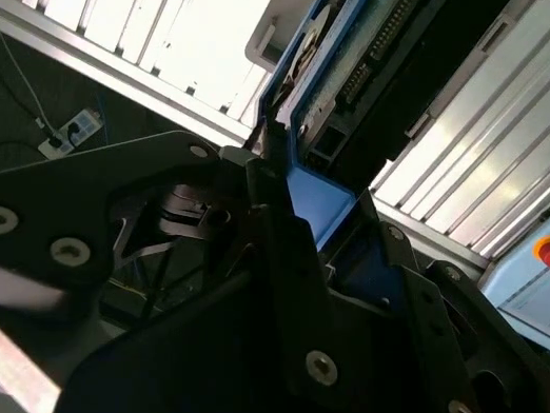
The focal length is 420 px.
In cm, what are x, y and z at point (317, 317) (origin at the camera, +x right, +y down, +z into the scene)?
(0.7, 1.9, 7.3)

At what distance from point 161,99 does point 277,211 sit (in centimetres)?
38.7

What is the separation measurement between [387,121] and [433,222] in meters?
0.45

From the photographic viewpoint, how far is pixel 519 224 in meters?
0.52

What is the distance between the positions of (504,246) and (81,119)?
1.22m

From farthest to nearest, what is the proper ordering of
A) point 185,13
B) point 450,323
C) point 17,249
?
point 185,13 → point 450,323 → point 17,249

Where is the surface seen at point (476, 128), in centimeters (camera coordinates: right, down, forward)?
(22.2, -8.6, 45.2)

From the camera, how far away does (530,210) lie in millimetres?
507

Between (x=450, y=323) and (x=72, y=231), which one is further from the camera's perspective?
(x=450, y=323)

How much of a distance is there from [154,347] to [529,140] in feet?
1.66

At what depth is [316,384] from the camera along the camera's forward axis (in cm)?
6.1

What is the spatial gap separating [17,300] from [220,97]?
0.40 m

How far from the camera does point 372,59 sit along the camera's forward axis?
106mm

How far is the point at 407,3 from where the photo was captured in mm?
99

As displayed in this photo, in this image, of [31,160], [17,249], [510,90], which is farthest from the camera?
[31,160]

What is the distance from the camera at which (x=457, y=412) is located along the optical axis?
69 mm

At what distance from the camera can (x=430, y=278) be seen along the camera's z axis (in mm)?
117

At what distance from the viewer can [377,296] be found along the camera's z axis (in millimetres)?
107

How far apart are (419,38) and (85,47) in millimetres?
404

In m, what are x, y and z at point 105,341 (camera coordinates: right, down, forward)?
(-0.027, 0.022, 0.067)

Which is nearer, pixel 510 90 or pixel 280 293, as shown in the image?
pixel 280 293

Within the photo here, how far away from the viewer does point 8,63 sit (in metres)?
1.22
